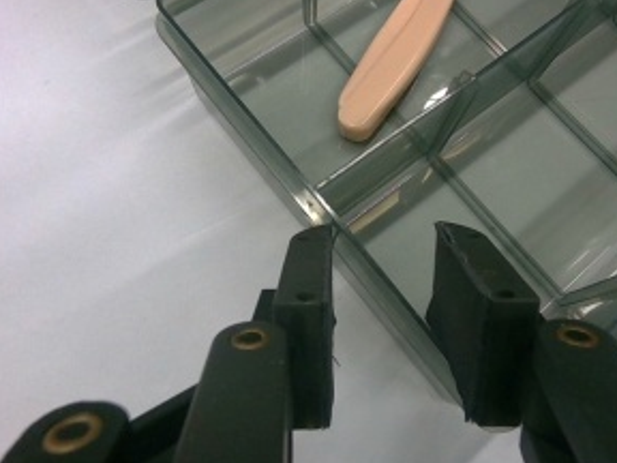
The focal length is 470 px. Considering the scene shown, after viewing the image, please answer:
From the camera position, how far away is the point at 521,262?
14.0cm

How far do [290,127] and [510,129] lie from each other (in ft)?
0.244

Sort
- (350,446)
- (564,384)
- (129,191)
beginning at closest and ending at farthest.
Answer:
1. (564,384)
2. (350,446)
3. (129,191)

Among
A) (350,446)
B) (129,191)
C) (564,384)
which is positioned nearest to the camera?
(564,384)

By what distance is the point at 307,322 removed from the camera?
0.070 metres

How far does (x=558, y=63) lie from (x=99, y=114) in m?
0.158

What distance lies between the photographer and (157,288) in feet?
0.454

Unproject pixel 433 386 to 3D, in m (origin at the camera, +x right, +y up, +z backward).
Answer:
(0.036, -0.044, -0.130)

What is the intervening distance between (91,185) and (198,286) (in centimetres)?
4.6

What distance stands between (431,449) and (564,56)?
0.141m

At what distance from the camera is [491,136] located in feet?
0.497

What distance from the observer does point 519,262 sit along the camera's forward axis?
0.140 m

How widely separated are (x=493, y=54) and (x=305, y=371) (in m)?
0.141

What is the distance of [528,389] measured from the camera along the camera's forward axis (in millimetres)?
67

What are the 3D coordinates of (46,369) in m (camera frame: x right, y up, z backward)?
(-0.070, -0.037, -0.131)

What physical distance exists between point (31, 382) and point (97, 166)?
64 millimetres

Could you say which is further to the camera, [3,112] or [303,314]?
[3,112]

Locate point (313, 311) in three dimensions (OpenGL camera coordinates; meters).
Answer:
(0.001, -0.012, -0.069)

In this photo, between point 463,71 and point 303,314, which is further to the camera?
point 463,71

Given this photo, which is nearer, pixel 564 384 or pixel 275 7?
pixel 564 384

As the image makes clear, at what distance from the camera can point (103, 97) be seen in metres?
0.156

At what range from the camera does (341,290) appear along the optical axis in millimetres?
138

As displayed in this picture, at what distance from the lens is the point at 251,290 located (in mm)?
138
